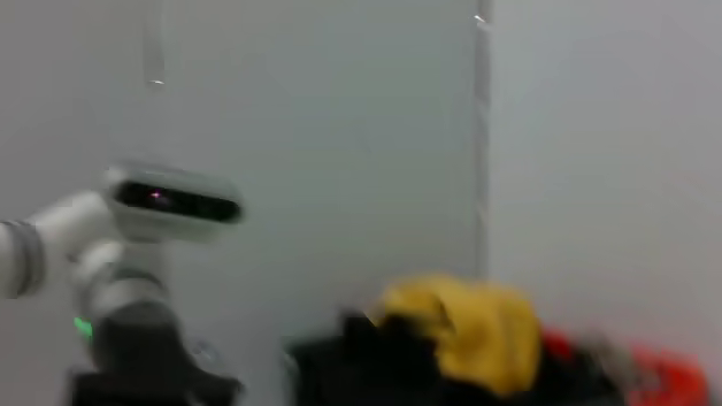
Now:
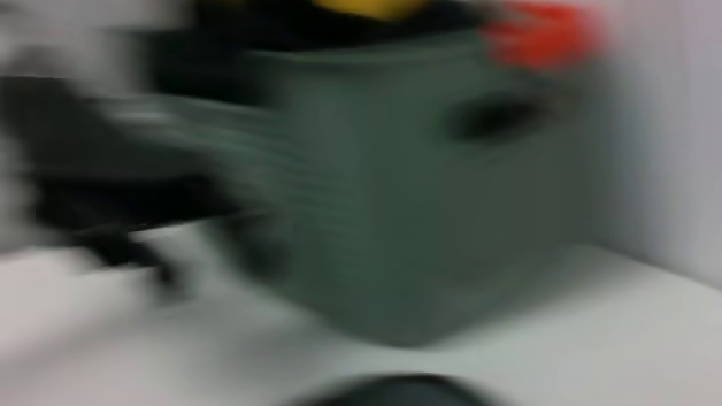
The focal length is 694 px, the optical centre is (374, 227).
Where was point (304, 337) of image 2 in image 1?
out of view
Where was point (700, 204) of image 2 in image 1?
out of view
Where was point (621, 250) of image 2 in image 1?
out of view
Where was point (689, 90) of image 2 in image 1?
out of view
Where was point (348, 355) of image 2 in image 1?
out of view
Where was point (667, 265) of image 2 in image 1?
out of view
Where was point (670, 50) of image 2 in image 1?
out of view
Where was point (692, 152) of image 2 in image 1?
out of view
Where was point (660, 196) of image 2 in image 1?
out of view
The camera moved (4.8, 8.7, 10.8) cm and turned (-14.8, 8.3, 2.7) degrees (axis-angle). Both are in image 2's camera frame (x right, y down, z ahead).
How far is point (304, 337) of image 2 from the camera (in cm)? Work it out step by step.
Match in image 1: out of view, so can't triangulate
Estimated depth ≈ 52.3 cm
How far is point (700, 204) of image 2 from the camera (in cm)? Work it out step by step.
Match in image 1: out of view, so can't triangulate
Estimated depth ≈ 54.3 cm
